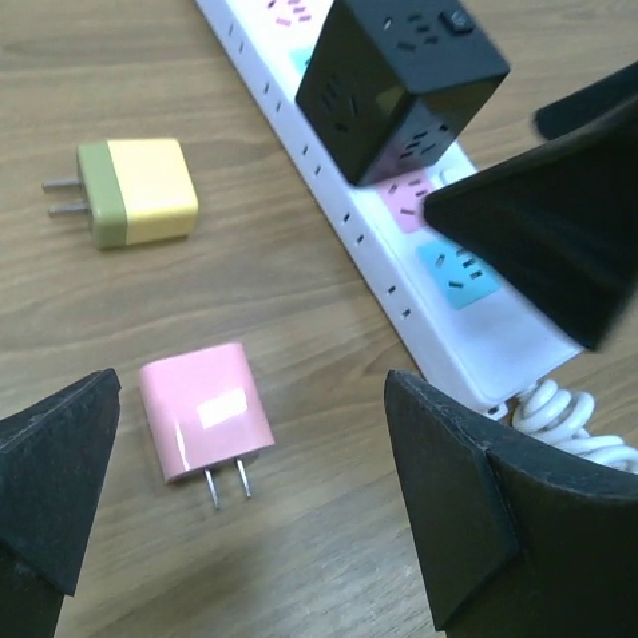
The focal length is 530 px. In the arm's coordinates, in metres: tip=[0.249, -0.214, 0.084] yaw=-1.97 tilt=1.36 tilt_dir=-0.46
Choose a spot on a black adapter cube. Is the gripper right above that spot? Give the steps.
Black adapter cube: at (404, 68)
Going straight down, the gripper lands at: (223, 424)
Gap right in the picture ≈ 0.052 m
Gap up in the picture ≈ 0.122 m
Picture right, in the arm's axes = (cos(yaw), sin(yaw)) = (cos(-1.97), sin(-1.97)) = (-0.389, -0.921)
Picture up, in the arm's axes = (-sin(yaw), cos(yaw)) = (0.921, -0.389)
Move = gap right · picture right + gap up · picture up = 0.052 · (-0.389, -0.921) + 0.122 · (0.921, -0.389) = (0.092, -0.095) m
Target = tip + move = (0.249, -0.214) + (0.092, -0.095) = (0.341, -0.309) m
Length of the move = √(0.092² + (-0.095)²) = 0.132 m
Lined up (within 0.02 m)? 0.132 ≥ 0.02, so no
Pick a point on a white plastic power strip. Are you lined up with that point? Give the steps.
White plastic power strip: at (480, 344)
Going straight down, the gripper lands at: (223, 424)
Gap right in the picture ≈ 0.113 m
Gap up in the picture ≈ 0.042 m
Picture right, in the arm's axes = (cos(yaw), sin(yaw)) = (cos(-1.97), sin(-1.97)) = (-0.389, -0.921)
Picture up, in the arm's axes = (-sin(yaw), cos(yaw)) = (0.921, -0.389)
Move = gap right · picture right + gap up · picture up = 0.113 · (-0.389, -0.921) + 0.042 · (0.921, -0.389) = (-0.005, -0.120) m
Target = tip + move = (0.249, -0.214) + (-0.005, -0.120) = (0.244, -0.334) m
Length of the move = √((-0.005)² + (-0.120)²) = 0.120 m
Lined up (within 0.02 m)? 0.120 ≥ 0.02, so no
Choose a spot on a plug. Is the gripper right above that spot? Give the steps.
Plug: at (139, 195)
Going straight down, the gripper lands at: (223, 424)
Gap right in the picture ≈ -0.040 m
Gap up in the picture ≈ 0.092 m
Picture right, in the arm's axes = (cos(yaw), sin(yaw)) = (cos(-1.97), sin(-1.97)) = (-0.389, -0.921)
Picture up, in the arm's axes = (-sin(yaw), cos(yaw)) = (0.921, -0.389)
Move = gap right · picture right + gap up · picture up = -0.040 · (-0.389, -0.921) + 0.092 · (0.921, -0.389) = (0.100, 0.001) m
Target = tip + move = (0.249, -0.214) + (0.100, 0.001) = (0.349, -0.213) m
Length of the move = √(0.100² + 0.001²) = 0.100 m
Lined up (within 0.02 m)? 0.100 ≥ 0.02, so no
